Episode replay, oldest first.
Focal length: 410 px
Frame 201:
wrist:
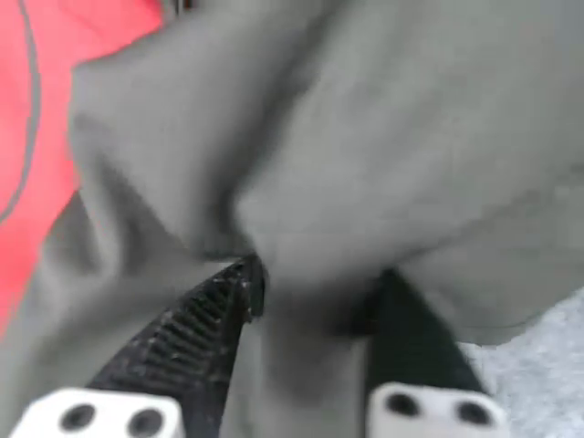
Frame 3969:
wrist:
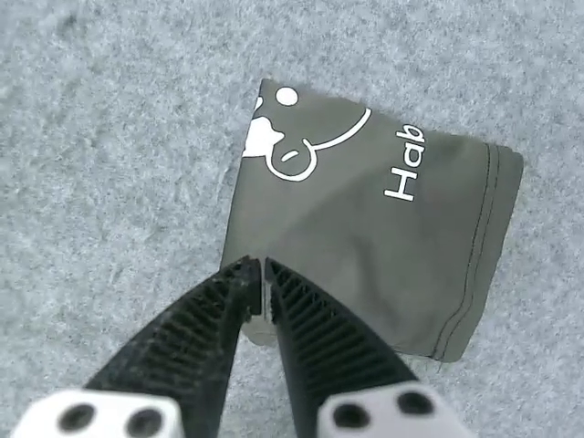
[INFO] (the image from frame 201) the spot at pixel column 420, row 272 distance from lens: 12.5 centimetres
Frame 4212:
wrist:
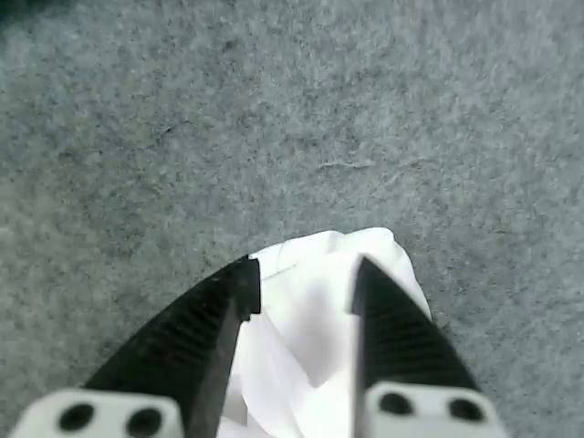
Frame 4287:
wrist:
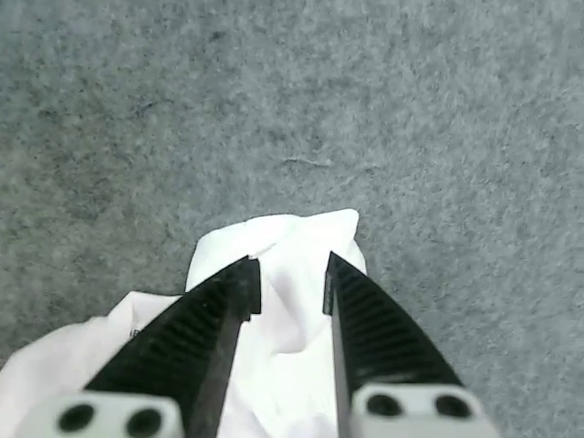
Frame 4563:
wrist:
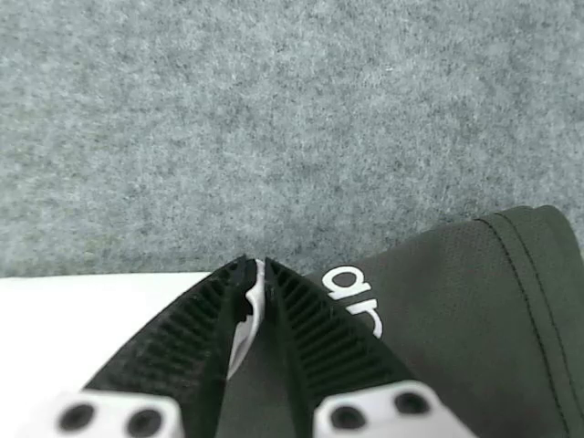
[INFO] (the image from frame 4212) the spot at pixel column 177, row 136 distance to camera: 17.1 centimetres
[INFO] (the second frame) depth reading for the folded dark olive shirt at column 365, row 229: 24.5 centimetres
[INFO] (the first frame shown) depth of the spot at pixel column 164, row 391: 8.2 centimetres
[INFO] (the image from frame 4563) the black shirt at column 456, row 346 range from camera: 12.9 centimetres
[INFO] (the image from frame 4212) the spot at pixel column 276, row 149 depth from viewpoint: 17.7 centimetres
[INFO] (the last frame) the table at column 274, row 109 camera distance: 14.7 centimetres
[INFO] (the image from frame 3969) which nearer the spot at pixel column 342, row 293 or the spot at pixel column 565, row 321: the spot at pixel column 342, row 293
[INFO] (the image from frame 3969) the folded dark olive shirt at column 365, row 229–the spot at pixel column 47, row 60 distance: 19.8 centimetres
